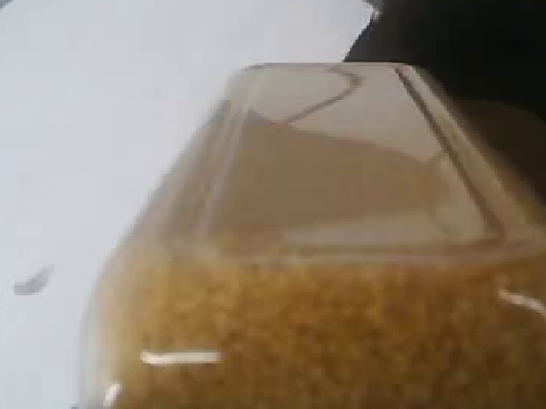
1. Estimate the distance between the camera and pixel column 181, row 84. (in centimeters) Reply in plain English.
The depth of pixel column 181, row 84 is 60.0cm.
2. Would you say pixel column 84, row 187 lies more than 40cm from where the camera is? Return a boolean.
True
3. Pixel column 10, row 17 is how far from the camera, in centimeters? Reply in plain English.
From where the picture was taken, pixel column 10, row 17 is about 66.6cm away.
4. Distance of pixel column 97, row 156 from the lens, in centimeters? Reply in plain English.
Pixel column 97, row 156 appears at a camera distance of 59.9cm.
